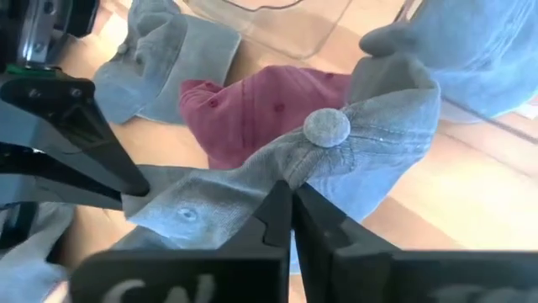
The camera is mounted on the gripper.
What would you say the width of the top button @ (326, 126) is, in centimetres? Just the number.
2.0
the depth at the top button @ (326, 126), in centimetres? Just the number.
11.2
